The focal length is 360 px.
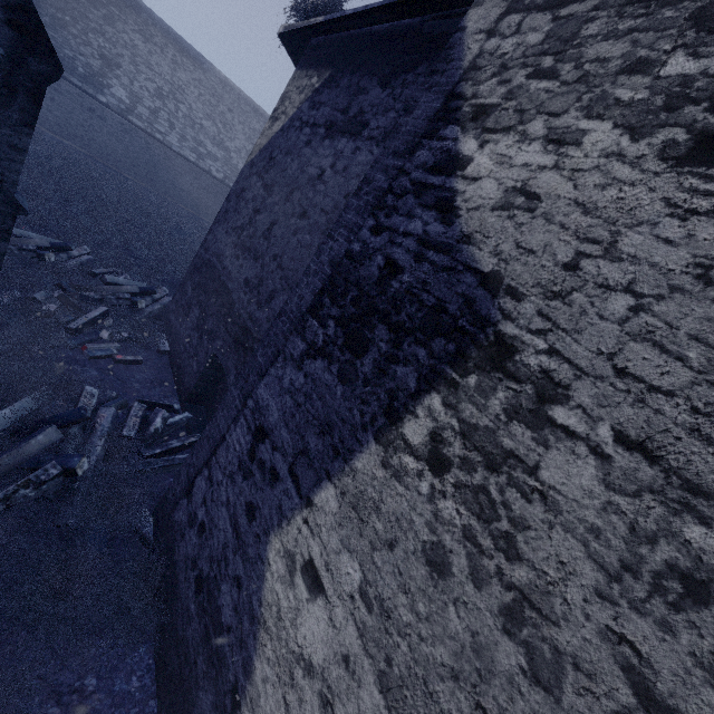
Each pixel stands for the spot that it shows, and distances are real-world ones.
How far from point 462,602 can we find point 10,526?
4.12 m

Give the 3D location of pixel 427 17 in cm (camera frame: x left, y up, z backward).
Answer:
(-94, 450, -473)

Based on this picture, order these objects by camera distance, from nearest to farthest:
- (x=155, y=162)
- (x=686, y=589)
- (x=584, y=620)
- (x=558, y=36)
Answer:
(x=686, y=589) → (x=584, y=620) → (x=558, y=36) → (x=155, y=162)

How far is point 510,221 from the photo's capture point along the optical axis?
2.21 m

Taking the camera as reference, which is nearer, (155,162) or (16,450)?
(16,450)

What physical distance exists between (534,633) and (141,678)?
12.6ft

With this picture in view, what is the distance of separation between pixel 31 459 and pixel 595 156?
582 cm

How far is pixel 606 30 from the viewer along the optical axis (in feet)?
7.03

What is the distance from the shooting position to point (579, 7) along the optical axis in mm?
2324

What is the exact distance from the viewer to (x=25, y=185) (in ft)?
34.5

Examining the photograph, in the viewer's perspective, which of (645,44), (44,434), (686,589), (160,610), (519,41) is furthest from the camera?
(44,434)

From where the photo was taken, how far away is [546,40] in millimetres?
2436

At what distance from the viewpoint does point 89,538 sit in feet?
12.6

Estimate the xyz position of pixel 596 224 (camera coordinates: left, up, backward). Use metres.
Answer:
(-1.24, 0.69, -1.86)

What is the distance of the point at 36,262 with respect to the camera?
763 centimetres

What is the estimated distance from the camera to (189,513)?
12.9 feet

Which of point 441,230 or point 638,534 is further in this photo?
point 441,230

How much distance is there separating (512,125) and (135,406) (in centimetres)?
612

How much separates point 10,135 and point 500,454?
645 cm

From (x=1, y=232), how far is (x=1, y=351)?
174cm

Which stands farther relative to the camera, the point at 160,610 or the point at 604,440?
the point at 160,610

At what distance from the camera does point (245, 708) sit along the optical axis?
2.54m

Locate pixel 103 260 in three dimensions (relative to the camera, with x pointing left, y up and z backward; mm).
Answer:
(6604, 2511, -9289)
